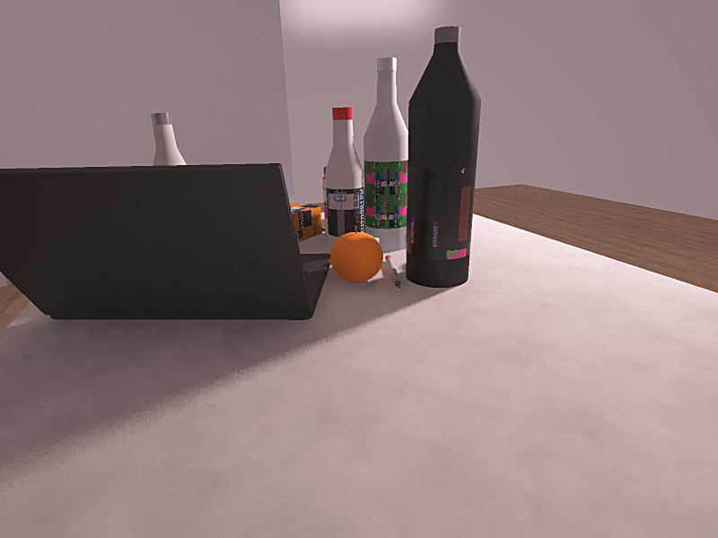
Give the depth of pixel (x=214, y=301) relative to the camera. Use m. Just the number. 0.447
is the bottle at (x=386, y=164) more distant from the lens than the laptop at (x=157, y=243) yes
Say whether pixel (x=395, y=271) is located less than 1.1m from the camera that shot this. yes
